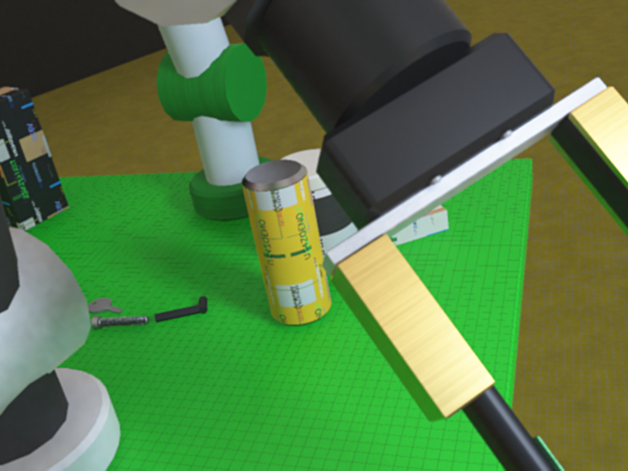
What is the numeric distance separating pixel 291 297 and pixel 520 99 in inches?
14.17

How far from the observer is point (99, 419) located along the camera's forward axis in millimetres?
517

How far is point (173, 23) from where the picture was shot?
0.311 meters

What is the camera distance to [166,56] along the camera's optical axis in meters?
0.809

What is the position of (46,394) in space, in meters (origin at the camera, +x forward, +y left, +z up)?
(0.500, 0.179, -0.107)

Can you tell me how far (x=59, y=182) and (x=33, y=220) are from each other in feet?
0.188

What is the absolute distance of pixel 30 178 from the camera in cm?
90.4

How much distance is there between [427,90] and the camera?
0.286m

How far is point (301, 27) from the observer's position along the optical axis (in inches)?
11.13

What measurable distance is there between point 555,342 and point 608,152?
53.56 inches

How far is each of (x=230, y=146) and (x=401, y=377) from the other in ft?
1.901

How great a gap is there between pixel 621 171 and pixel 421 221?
44.1 cm

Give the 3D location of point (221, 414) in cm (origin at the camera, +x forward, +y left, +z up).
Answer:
(55.3, 6.8, -13.2)

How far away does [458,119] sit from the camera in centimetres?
28.3

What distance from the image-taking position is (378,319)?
0.262 metres

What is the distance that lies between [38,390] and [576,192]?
6.199ft

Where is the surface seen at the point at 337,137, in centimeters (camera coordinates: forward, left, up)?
(27.7, -0.9, 3.6)

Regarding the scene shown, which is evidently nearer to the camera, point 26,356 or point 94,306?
point 26,356

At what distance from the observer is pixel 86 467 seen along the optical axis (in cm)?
49.7
